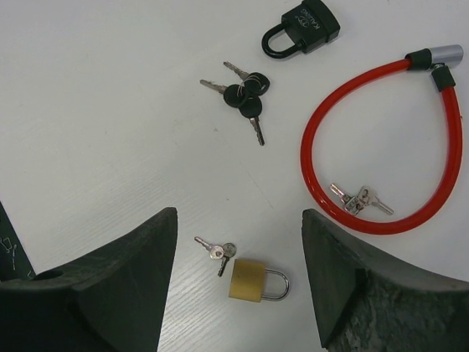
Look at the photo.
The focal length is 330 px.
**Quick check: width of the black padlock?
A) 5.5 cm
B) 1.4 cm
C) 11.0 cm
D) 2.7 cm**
A

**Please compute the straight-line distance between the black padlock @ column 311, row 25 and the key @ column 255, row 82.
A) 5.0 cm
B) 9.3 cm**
B

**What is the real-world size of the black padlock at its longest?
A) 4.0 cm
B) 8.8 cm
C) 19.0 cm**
B

